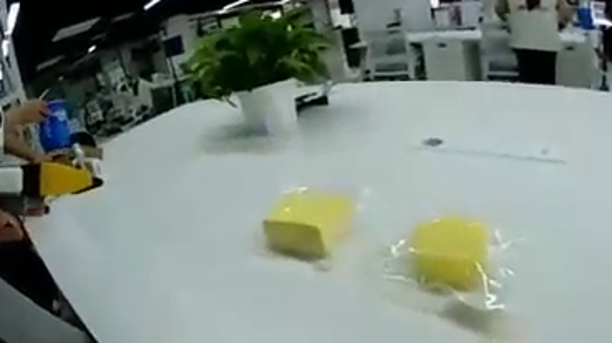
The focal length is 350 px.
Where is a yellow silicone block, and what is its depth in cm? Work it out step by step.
Location: (304, 226)
Opposite edges: (268, 217), (348, 230)
Size in the image = sqrt((348 - 268)**2 + (230 - 217)**2) = 81 px
Physical size ~ 9.8 cm
Depth = focal length * physical size / size in the image = 350 * 9.8 / 81 = 42.3 cm
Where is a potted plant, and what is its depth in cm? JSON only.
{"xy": [252, 63], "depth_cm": 72.0}
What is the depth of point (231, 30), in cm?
76.9
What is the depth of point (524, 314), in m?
0.27
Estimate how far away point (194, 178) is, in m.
0.73
